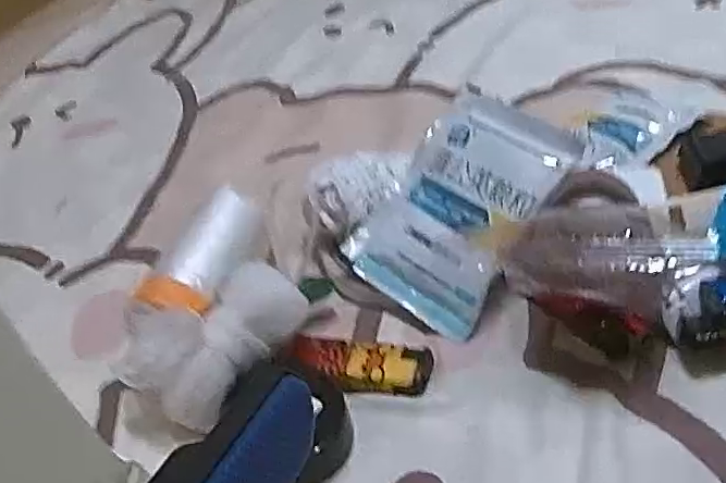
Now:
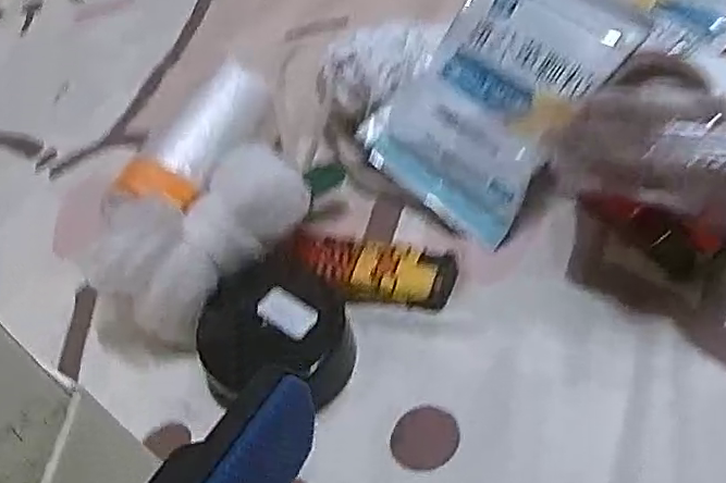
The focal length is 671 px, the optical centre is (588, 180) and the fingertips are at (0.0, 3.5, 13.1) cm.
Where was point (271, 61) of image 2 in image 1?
[259, 187]
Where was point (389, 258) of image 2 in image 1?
[376, 354]
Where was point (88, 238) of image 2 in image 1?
[113, 343]
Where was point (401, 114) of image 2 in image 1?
[376, 234]
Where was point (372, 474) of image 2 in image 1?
out of view
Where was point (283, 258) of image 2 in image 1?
[287, 358]
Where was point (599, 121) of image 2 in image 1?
[541, 238]
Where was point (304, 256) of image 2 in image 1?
[305, 355]
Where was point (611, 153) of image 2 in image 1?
[551, 263]
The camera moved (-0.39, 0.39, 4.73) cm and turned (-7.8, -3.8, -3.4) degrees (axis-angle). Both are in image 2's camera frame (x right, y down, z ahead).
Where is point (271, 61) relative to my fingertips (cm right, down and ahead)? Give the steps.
In image 1: (259, 187)
Lens distortion: too large to triangulate
Depth by eye ≈ 31.1 cm
Right of the camera ≈ -16.2 cm
Down from the camera ≈ -6.1 cm
Offset = (right, down, depth) - fingertips = (-16.2, -6.1, 31.1) - (0.0, 3.5, 13.1) = (-16.2, -9.6, 18.0) cm
Would closing now pinch that exact spot? no
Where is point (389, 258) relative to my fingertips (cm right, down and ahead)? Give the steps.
In image 1: (376, 354)
Lens distortion: too large to triangulate
Depth by eye ≈ 21.0 cm
Right of the camera ≈ -6.5 cm
Down from the camera ≈ 2.5 cm
Offset = (right, down, depth) - fingertips = (-6.5, 2.5, 21.0) - (0.0, 3.5, 13.1) = (-6.5, -1.0, 7.9) cm
Would closing now pinch that exact spot? no
